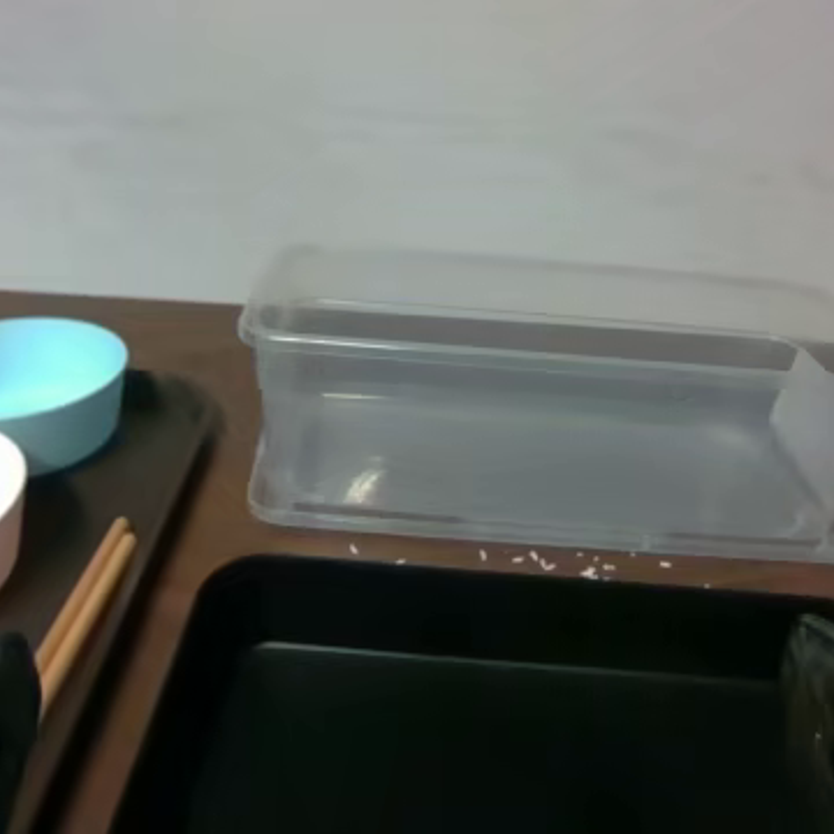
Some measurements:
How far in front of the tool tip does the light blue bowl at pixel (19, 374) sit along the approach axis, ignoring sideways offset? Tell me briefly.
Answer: 34.6 cm in the pointing direction.
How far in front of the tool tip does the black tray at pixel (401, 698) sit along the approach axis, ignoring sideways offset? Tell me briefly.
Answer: 14.8 cm in the pointing direction.
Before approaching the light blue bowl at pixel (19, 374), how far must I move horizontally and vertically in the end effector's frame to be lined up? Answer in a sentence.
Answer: It's 22.6 cm left and 9.4 cm down.
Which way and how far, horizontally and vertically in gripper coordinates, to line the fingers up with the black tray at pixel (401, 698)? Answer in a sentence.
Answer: Move 0.3 cm right and 15.1 cm down.
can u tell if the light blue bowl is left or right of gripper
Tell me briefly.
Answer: Left, judging by the image.
